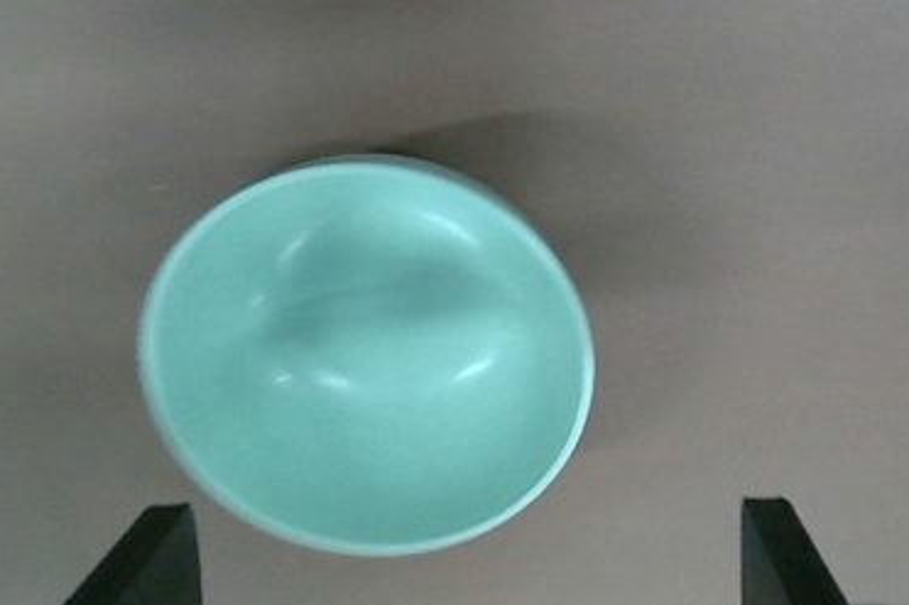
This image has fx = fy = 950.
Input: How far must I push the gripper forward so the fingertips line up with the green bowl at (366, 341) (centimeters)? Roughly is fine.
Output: 16 cm
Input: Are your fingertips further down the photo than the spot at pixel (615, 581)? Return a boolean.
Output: false
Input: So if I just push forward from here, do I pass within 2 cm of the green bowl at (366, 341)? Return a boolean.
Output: false
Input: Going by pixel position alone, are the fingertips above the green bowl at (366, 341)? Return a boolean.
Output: false
